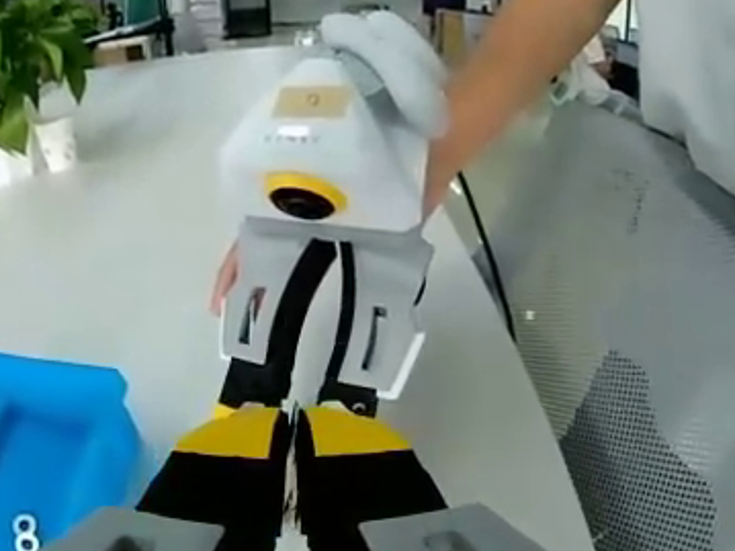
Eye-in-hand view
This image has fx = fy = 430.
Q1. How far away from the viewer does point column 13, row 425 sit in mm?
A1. 195mm

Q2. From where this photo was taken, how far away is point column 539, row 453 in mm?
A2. 226mm

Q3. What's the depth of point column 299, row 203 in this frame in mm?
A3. 142mm

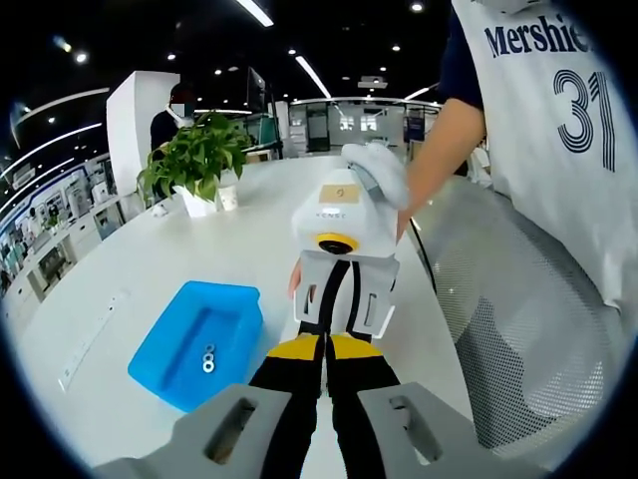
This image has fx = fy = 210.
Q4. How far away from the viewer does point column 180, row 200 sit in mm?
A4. 878mm

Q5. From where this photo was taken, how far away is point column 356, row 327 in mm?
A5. 157mm

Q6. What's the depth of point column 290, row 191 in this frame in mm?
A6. 782mm

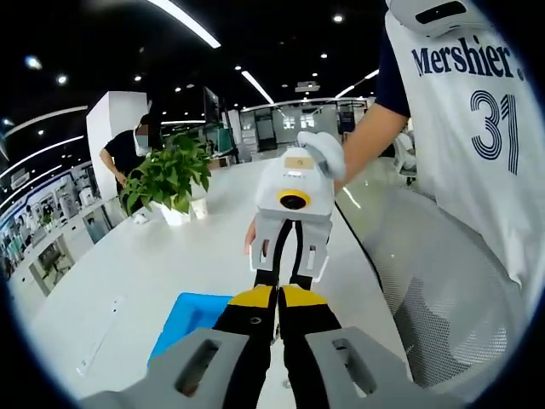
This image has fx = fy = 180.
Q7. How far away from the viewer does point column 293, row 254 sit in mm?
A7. 410mm

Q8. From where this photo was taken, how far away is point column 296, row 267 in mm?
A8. 171mm

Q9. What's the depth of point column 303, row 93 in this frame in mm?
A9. 4844mm

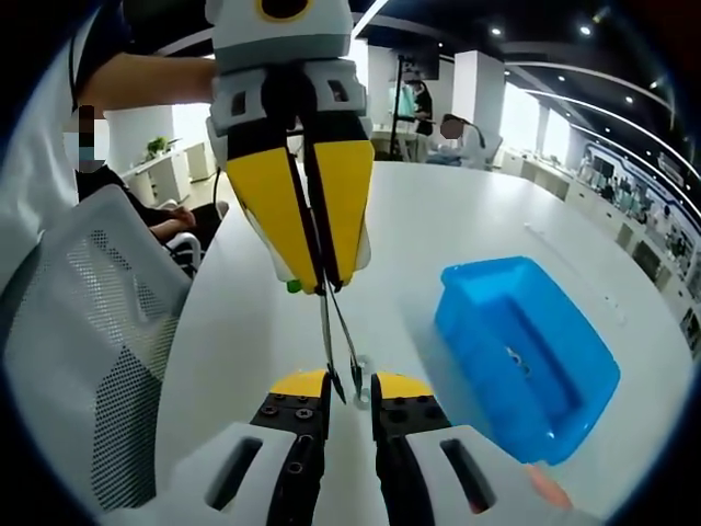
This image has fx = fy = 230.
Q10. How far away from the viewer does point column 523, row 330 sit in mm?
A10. 178mm

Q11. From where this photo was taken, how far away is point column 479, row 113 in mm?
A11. 2770mm

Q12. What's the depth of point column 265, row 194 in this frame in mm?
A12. 67mm

